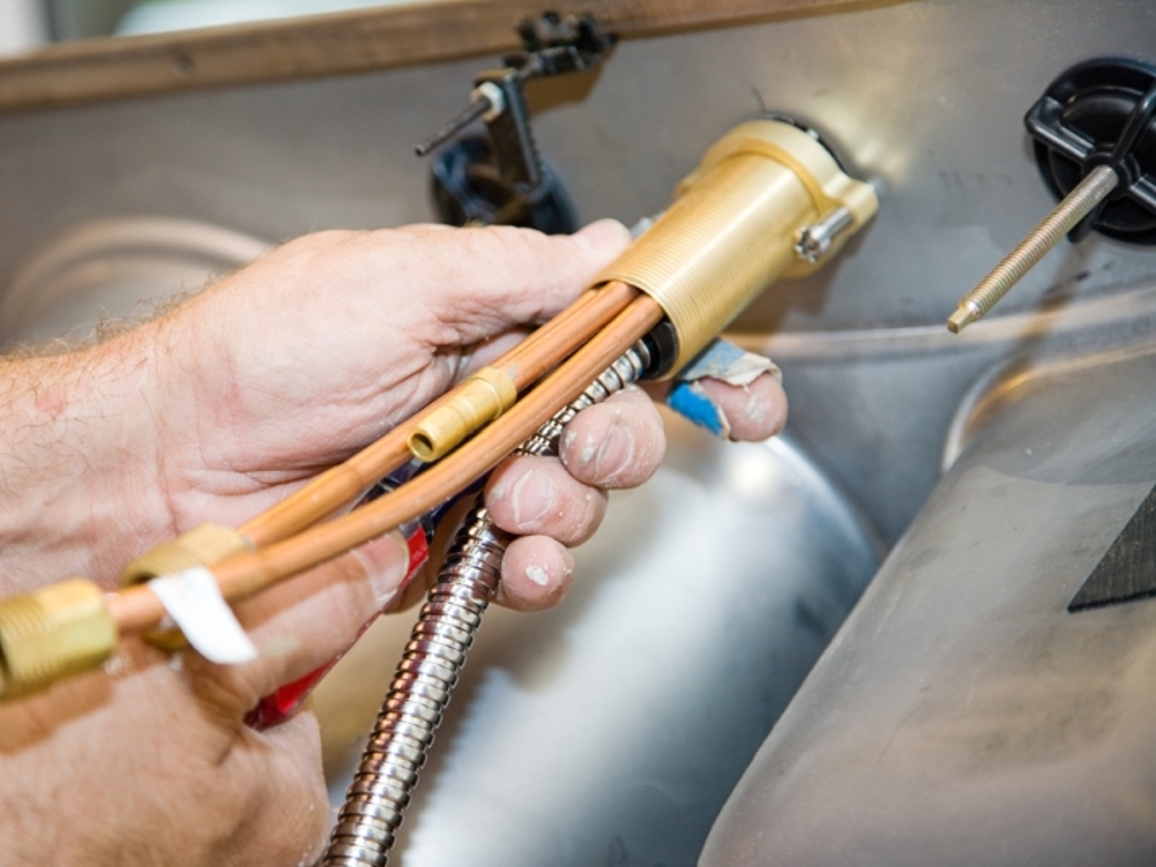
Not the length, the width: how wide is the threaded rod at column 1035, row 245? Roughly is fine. Around 7 millimetres
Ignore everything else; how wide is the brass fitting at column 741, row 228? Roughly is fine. Around 40 millimetres
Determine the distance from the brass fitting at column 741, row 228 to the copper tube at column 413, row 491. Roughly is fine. Around 143 millimetres
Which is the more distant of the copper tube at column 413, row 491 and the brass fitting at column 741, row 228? The brass fitting
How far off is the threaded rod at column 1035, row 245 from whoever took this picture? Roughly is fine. Around 416 millimetres
